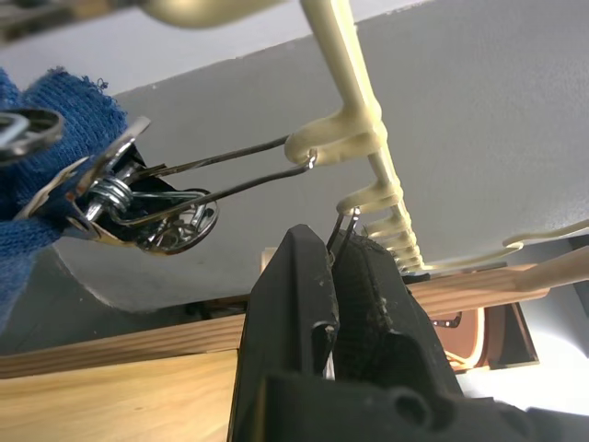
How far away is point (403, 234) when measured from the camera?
0.18 meters

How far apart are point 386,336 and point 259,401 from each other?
26 mm

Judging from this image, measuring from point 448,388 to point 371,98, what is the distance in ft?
0.20

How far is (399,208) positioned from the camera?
147 millimetres

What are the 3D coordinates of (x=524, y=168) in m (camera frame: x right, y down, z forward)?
(0.365, -0.087, 0.564)

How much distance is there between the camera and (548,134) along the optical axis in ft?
1.79

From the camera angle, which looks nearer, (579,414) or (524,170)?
(579,414)

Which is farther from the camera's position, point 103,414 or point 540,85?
point 540,85

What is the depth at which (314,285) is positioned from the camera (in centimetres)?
7.0

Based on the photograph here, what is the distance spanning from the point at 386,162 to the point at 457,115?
539 mm

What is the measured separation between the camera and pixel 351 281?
0.255 ft

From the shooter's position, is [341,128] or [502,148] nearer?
[341,128]

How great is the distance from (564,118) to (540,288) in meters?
0.28

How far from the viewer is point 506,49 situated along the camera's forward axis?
1.727 feet

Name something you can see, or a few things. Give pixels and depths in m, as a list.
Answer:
- metal clip [348, 230]: 0.097 m

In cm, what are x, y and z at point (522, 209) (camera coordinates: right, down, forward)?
(36.8, -2.3, 57.4)

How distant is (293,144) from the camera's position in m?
0.10

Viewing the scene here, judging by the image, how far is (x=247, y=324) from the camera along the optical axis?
0.234ft
